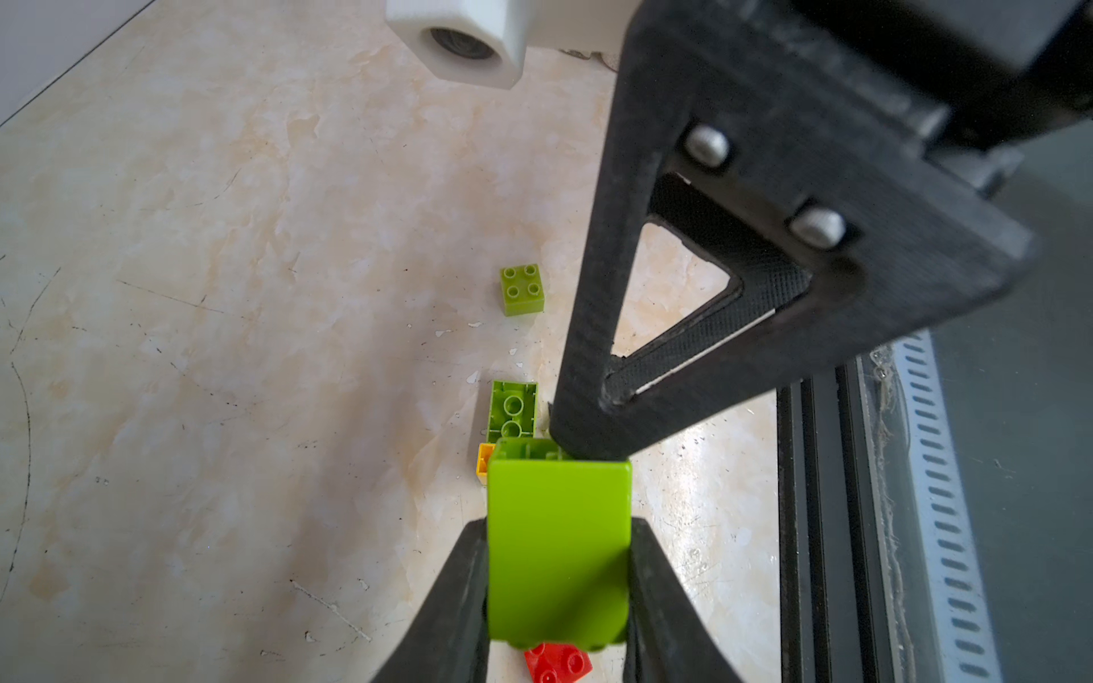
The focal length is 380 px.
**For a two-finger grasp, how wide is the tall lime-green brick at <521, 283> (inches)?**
1.2 inches

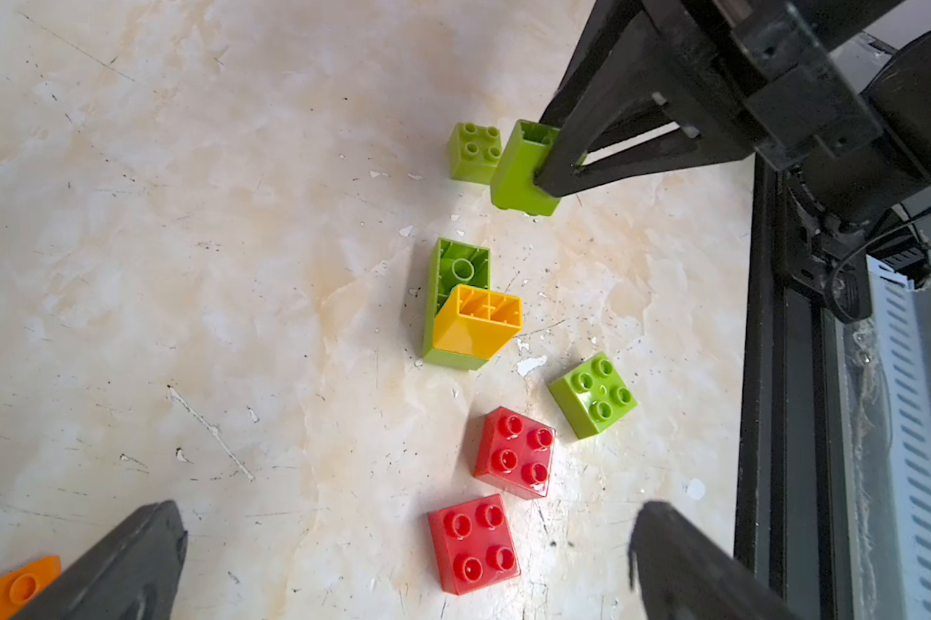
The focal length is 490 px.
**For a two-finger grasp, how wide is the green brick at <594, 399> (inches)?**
1.4 inches

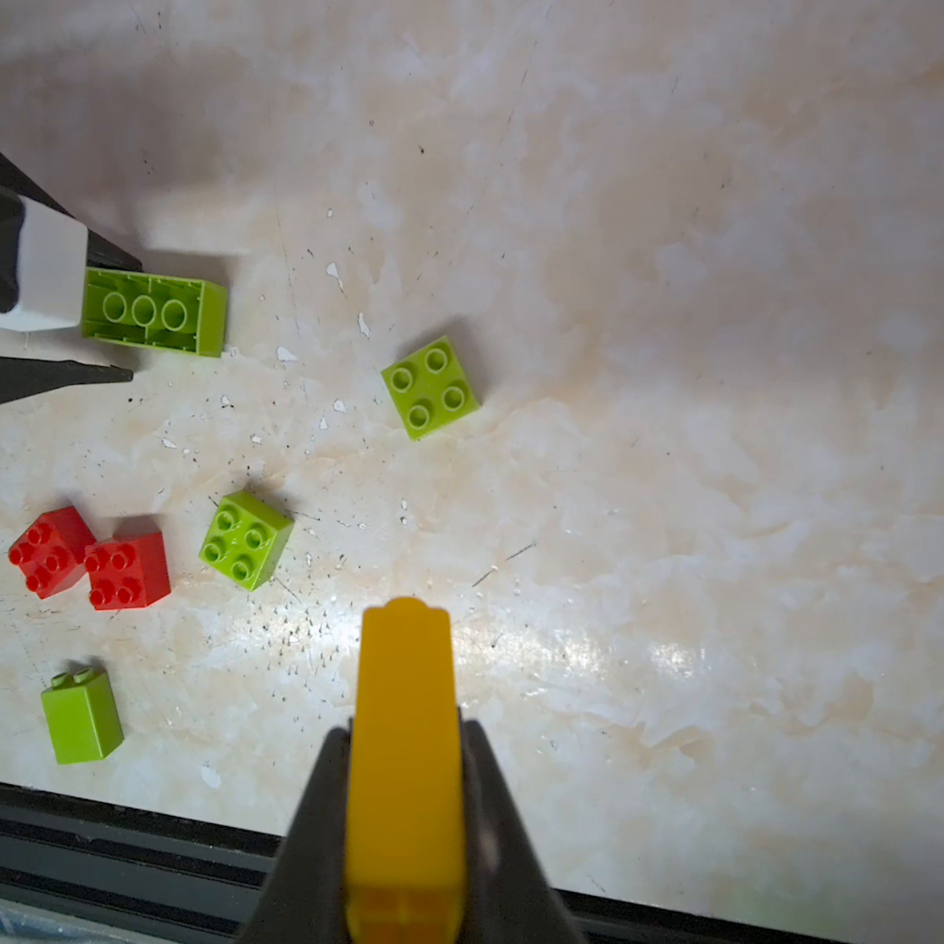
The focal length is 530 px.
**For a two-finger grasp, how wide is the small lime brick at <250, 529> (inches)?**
1.4 inches

